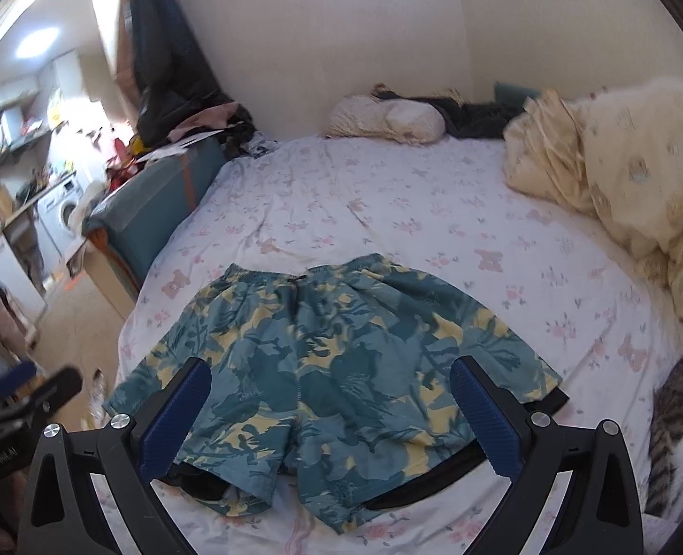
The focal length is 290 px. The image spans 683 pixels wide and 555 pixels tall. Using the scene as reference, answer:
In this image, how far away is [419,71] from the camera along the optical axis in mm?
1275

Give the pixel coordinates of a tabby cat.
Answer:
[680,425]

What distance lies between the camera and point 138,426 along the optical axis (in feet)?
0.199

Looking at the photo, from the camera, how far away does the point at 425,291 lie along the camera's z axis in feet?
1.302

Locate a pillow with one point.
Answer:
(389, 120)

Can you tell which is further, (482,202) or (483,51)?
(483,51)

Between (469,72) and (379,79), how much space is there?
22.44 inches

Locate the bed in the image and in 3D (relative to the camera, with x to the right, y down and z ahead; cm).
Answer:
(389, 209), at (10.6, -14.8, 61.8)

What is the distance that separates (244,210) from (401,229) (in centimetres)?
43.6

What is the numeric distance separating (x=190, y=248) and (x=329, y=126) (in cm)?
96.1

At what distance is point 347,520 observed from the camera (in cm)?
20.2

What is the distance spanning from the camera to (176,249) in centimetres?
59.5

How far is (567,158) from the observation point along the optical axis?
45.9 cm

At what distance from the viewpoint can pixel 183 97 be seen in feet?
3.157

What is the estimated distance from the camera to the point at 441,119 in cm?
101.8

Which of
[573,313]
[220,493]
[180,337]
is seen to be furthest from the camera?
[180,337]

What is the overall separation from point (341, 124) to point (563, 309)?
1.187 m

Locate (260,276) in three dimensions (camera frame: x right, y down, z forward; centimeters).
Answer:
(-14.2, -0.1, 49.4)

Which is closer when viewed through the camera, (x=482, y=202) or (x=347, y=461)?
(x=347, y=461)

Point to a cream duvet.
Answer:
(624,186)

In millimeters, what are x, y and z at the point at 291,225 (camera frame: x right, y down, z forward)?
(-112, -117, 641)
